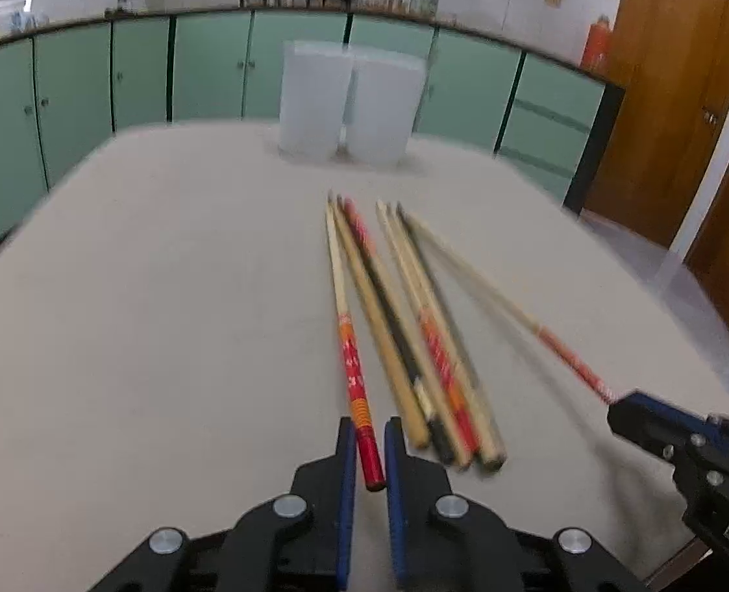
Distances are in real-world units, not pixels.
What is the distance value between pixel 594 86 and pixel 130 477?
6.093ft

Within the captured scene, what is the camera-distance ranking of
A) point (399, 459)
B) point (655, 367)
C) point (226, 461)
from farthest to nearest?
point (655, 367) > point (226, 461) > point (399, 459)

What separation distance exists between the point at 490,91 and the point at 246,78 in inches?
43.95

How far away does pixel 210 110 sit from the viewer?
179.2 cm

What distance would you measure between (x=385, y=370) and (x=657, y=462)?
15.8 centimetres

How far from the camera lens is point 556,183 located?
161.0 centimetres

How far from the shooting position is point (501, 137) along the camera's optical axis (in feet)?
5.14

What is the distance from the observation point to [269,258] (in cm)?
24.4

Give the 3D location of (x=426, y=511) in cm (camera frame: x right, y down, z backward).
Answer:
(1.3, 4.5, -7.4)

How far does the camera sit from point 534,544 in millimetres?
63

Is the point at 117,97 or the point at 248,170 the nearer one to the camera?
the point at 248,170

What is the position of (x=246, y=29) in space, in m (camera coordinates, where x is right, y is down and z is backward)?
(-0.549, -1.265, -1.511)

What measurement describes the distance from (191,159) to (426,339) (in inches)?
12.79

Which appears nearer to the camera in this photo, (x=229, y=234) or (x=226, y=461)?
(x=226, y=461)

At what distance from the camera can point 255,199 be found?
1.020 ft

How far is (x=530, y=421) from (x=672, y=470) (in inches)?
3.80

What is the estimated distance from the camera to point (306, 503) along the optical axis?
7.2cm

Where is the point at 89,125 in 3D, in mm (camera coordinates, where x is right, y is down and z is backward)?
(-1166, -762, -1297)

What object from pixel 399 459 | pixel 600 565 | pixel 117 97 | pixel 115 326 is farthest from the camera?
pixel 117 97

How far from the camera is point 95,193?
0.983 ft

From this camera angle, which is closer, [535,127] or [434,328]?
[434,328]

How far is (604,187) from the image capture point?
2026 millimetres

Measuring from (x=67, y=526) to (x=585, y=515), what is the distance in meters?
0.21
